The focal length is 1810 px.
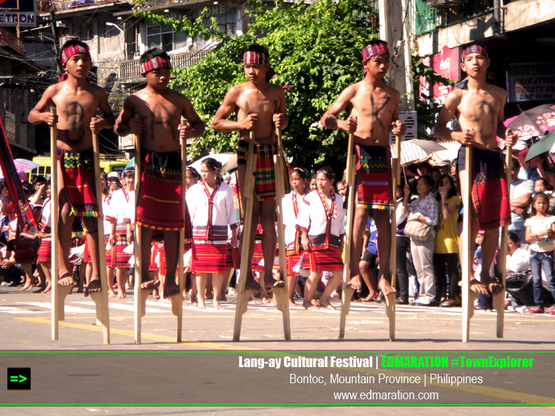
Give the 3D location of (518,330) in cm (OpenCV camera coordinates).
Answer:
(255, 130, 1911)

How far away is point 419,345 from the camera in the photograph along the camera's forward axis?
50.6 ft

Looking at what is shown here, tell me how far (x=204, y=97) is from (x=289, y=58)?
7.45 m

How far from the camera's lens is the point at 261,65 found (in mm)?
17125

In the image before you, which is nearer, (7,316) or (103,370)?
(103,370)

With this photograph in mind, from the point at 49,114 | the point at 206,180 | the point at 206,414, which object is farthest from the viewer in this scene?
the point at 206,180

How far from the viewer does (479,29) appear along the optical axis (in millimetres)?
47436

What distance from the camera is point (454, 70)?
48904 millimetres

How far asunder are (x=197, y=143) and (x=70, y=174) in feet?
124

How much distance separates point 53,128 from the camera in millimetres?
15962

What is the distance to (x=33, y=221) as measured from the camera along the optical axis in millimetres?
18157

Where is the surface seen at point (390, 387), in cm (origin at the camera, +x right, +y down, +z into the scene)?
(70, 111, 1116)

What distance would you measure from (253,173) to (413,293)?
14.5 m

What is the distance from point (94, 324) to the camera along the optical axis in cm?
2014

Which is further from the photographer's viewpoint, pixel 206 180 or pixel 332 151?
pixel 332 151

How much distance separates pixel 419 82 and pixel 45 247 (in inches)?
458

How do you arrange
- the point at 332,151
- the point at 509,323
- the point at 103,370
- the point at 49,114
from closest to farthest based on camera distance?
the point at 103,370 < the point at 49,114 < the point at 509,323 < the point at 332,151

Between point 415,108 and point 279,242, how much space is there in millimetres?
22758

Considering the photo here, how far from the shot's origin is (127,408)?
9875mm

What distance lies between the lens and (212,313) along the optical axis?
80.1 ft

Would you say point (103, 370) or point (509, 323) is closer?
point (103, 370)

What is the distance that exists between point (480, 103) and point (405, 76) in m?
18.7

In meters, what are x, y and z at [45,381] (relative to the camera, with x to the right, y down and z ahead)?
(-1.47, 1.10, 11.41)
